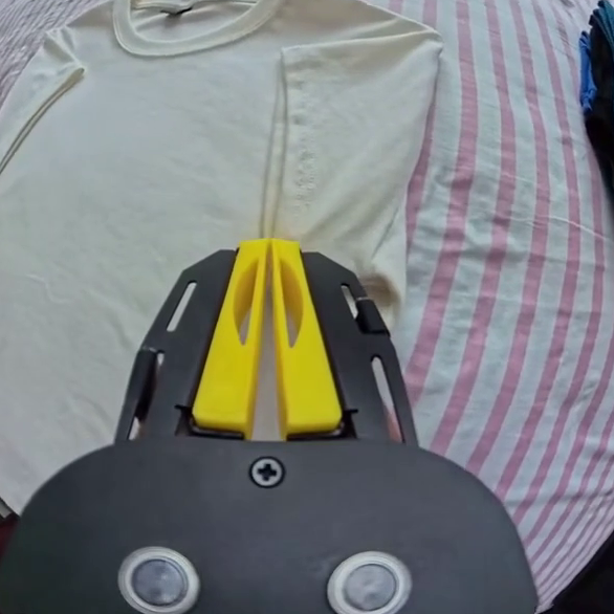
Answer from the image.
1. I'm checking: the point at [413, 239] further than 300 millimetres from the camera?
no
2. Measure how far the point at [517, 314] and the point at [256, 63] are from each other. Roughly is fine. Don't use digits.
three hundred thirty-five millimetres
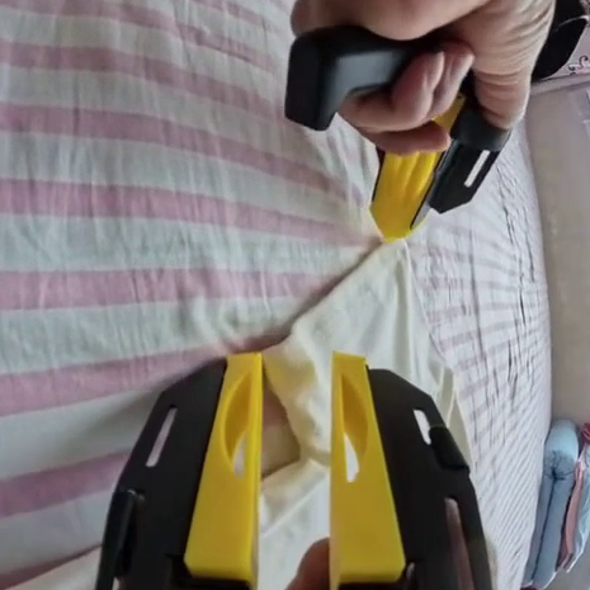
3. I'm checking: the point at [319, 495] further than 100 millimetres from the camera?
yes
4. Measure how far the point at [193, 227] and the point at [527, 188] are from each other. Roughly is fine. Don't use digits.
one thousand five hundred four millimetres
